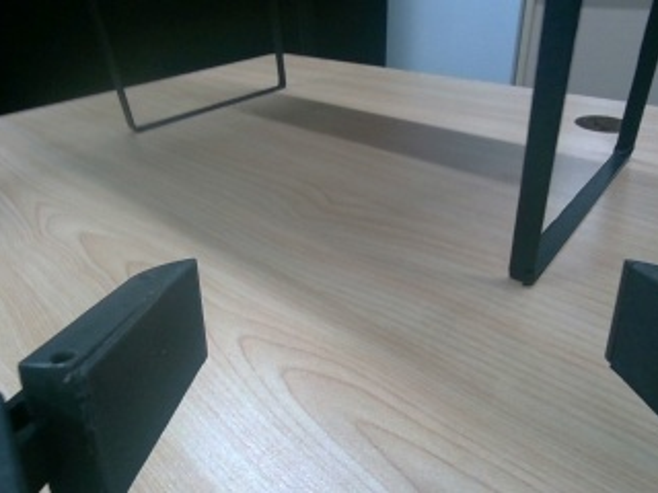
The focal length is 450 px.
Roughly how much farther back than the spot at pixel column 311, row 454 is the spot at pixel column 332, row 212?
5.2 inches
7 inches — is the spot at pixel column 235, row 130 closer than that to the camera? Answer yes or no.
no
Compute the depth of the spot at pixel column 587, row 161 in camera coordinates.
12.3 inches
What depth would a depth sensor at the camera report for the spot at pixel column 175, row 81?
24.1 inches
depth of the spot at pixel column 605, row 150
12.9 inches
